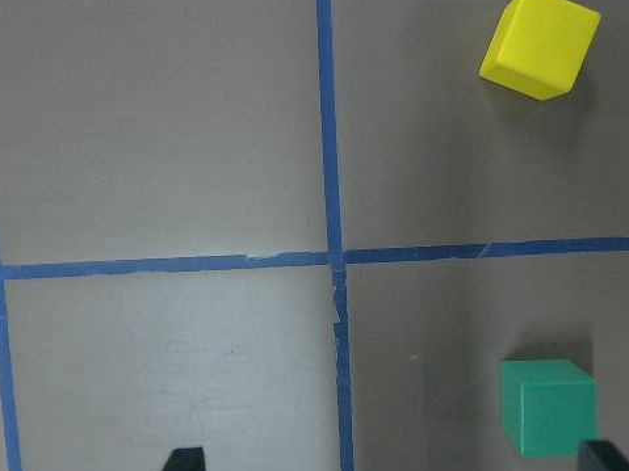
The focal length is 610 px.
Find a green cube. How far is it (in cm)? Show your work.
Location: (548, 394)
Opposite edges: (549, 360), (549, 455)
Size in pixels = 455 - 360 = 95 px
Actual size ≈ 6.4 cm
Depth = focal length · actual size / size in pixels = 610 · 6.4 / 95 = 41.1 cm
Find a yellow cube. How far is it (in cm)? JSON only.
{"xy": [544, 33], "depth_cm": 36.1}
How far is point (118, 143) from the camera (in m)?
0.417
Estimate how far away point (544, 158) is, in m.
0.420
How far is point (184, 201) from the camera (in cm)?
42.2
